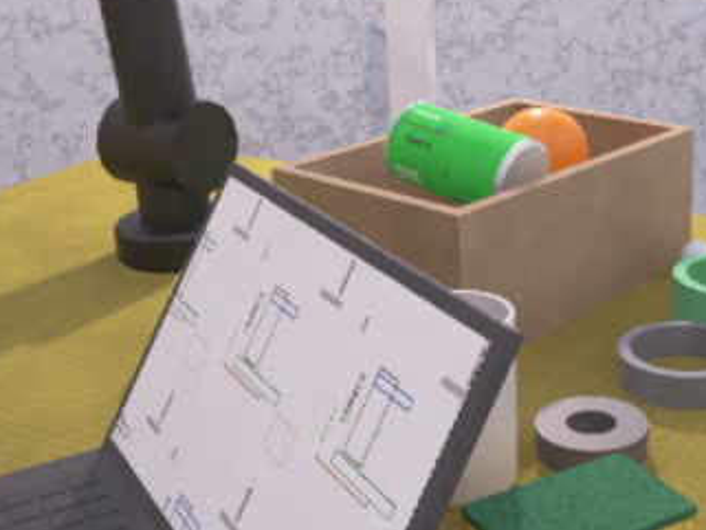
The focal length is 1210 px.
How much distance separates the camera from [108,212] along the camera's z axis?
1.277 meters

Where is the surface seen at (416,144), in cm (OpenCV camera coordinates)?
(4.9, -9.4, 93.7)

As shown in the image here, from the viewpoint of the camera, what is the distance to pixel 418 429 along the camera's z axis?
1.702 ft

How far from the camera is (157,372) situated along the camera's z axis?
0.746 meters

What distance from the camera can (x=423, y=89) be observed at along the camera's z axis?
9.107 feet

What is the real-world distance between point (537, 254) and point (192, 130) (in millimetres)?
344

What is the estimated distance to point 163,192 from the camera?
1.090m

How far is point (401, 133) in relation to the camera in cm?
94.9

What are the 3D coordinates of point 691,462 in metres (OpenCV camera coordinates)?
(0.205, 0.120, 0.728)

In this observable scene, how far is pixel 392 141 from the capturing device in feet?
3.131

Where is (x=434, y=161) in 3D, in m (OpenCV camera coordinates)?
(0.062, -0.080, 0.925)

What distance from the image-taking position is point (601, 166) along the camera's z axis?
0.922m

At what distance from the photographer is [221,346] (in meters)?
0.690
